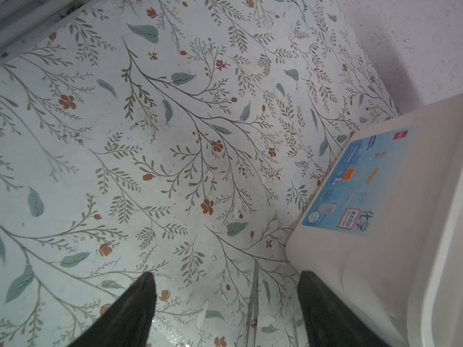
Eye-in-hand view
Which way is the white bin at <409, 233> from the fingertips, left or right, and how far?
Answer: 16.6 cm right
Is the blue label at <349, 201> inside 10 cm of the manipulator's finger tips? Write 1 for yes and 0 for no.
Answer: 0
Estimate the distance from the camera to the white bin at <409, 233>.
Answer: around 17.7 cm
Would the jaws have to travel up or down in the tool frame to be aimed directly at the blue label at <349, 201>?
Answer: down
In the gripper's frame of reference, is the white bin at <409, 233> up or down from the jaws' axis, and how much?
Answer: 3.9 cm down
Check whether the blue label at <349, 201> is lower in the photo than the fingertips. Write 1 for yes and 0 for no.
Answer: 0
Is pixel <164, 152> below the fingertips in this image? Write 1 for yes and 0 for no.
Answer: 0
